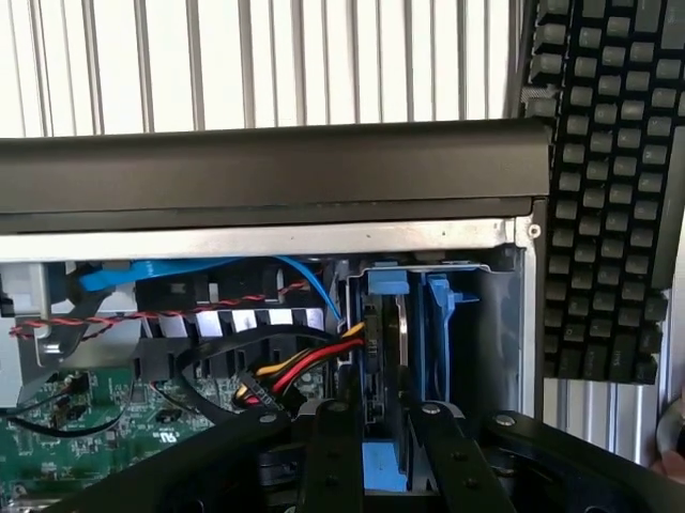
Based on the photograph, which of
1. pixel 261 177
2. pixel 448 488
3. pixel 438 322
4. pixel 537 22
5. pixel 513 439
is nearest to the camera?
pixel 448 488

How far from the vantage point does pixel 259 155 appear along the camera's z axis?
154mm

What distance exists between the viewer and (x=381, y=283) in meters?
0.169

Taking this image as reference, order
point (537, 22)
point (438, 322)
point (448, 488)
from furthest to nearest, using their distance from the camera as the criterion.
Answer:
point (537, 22) > point (438, 322) > point (448, 488)

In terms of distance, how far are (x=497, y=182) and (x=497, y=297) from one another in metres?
0.067

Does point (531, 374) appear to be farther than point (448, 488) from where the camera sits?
Yes

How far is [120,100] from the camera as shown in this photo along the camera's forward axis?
32.7 centimetres

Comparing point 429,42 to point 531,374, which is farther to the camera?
point 429,42

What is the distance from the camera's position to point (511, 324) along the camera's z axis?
185 millimetres

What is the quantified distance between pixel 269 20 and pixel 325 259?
0.226m

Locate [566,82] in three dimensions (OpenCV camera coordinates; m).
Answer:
(0.153, -0.122, 0.285)

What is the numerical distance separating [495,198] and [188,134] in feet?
0.387

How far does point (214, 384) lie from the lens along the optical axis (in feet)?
1.047

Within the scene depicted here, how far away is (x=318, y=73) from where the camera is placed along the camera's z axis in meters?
0.325

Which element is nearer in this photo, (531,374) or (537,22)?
(531,374)

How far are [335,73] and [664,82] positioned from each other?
0.228 meters

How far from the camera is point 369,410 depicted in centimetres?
18.4

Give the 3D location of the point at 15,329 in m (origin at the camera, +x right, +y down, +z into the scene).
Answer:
(-0.139, 0.029, 0.177)

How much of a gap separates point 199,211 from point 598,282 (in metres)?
0.277

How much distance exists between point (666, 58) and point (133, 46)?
0.382m

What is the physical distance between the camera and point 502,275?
7.40 inches

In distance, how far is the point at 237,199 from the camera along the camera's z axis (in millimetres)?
155

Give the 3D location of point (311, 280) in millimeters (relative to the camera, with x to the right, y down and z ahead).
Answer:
(-16, 10, 218)
